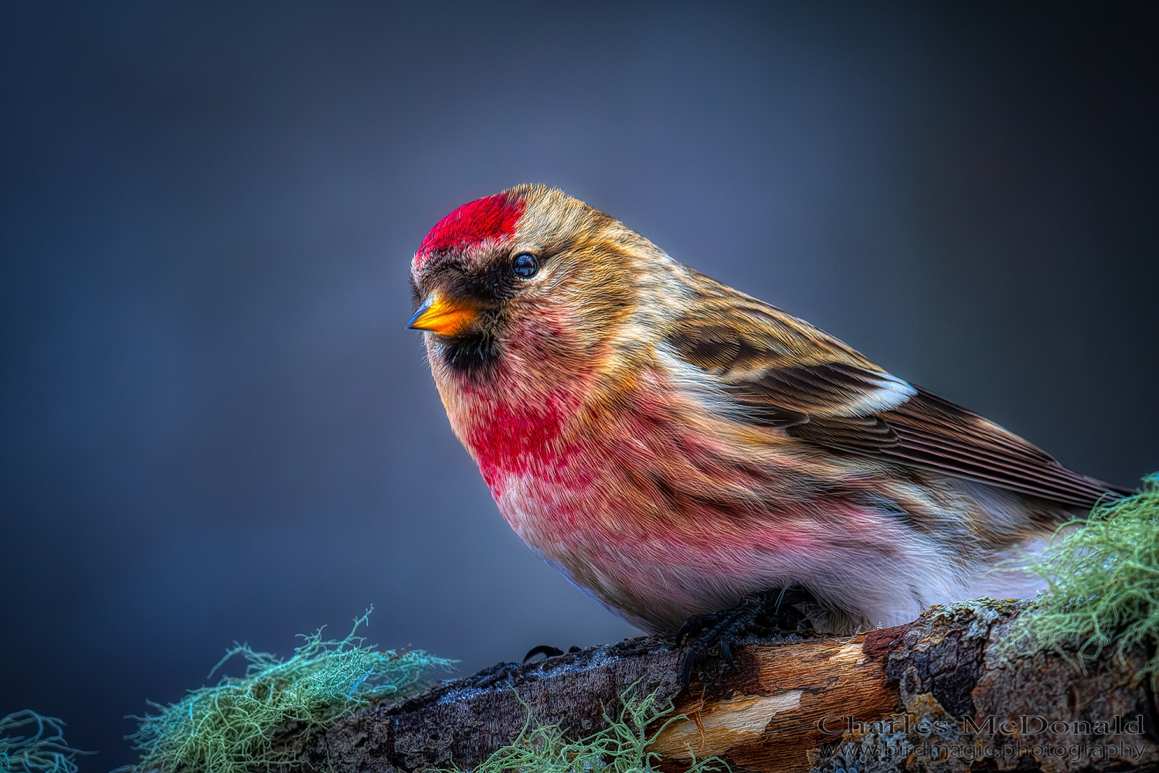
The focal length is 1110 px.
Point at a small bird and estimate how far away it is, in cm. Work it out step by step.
Location: (711, 434)
Edge pixels: (415, 296), (1029, 585)
Size in the image = sqrt((1029 - 415)^2 + (585 - 296)^2) = 679 px
True size: about 9.2 cm
Distance from the camera = focal length * true size / size in the image = 1110 * 9.2 / 679 = 15.0 cm
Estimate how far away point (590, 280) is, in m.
0.160
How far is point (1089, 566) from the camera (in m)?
0.113
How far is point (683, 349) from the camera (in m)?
0.155
